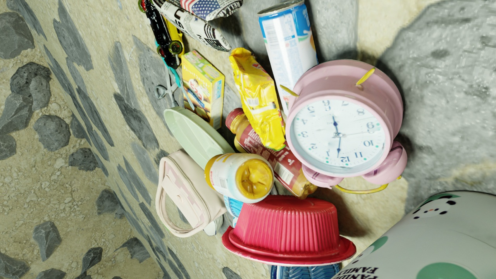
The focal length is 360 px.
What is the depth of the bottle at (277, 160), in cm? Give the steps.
Edge pixels: (226, 118), (314, 191)
Physical span ~ 17.4 cm
Span in the image = sqrt((314 - 226)**2 + (191 - 118)**2) = 114 px
Distance from the camera = focal length * physical span / span in the image = 360 * 17.4 / 114 = 54.9 cm
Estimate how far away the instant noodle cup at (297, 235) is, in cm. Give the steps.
Edge pixels: (223, 243), (354, 244)
Physical span ~ 19.2 cm
Span in the image = sqrt((354 - 223)**2 + (244 - 243)**2) = 131 px
Distance from the camera = focal length * physical span / span in the image = 360 * 19.2 / 131 = 52.8 cm
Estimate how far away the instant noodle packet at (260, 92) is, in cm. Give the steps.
Edge pixels: (244, 48), (274, 150)
Physical span ~ 14.2 cm
Span in the image = sqrt((274 - 244)**2 + (150 - 48)**2) = 106 px
Distance from the camera = focal length * physical span / span in the image = 360 * 14.2 / 106 = 48.2 cm
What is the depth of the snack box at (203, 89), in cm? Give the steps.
Edge pixels: (188, 52), (220, 127)
Physical span ~ 15.1 cm
Span in the image = sqrt((220 - 188)**2 + (127 - 52)**2) = 82 px
Distance from the camera = focal length * physical span / span in the image = 360 * 15.1 / 82 = 66.3 cm
